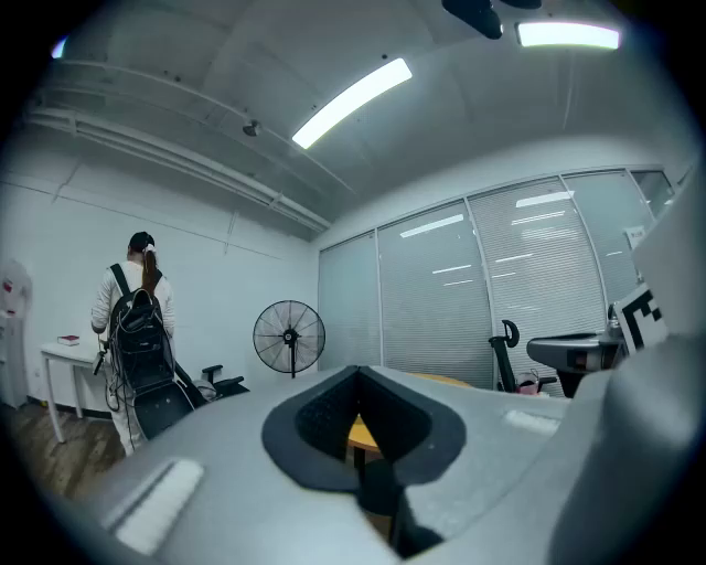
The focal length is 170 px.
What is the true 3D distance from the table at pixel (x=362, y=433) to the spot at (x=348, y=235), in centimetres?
211.7 cm.
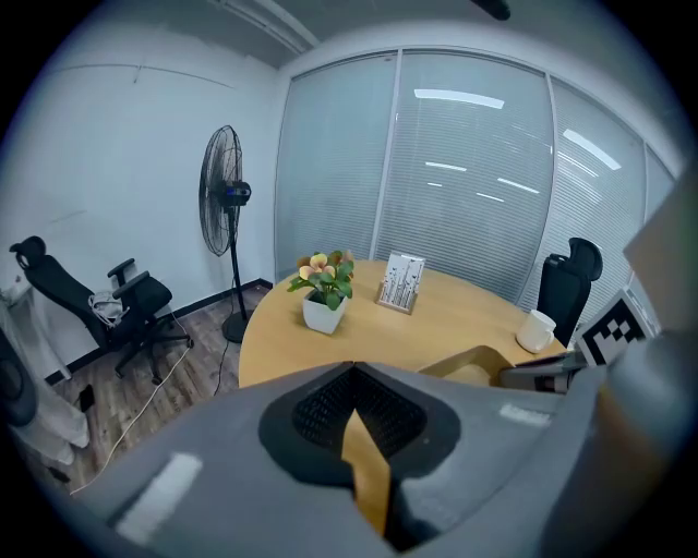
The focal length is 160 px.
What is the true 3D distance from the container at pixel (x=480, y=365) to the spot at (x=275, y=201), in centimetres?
176.8 cm.
